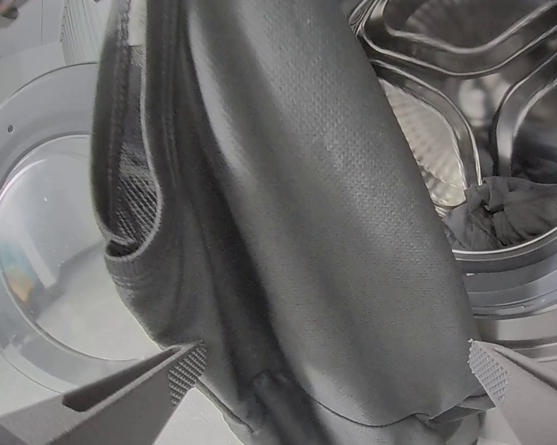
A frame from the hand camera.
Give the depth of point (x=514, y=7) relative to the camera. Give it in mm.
~243 mm
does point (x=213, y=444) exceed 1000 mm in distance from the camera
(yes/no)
No
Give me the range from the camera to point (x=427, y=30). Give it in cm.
~35.5 cm
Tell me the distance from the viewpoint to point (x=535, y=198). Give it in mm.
~231 mm
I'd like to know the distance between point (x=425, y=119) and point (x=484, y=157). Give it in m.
~0.124 m
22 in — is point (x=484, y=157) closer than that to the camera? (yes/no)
Yes
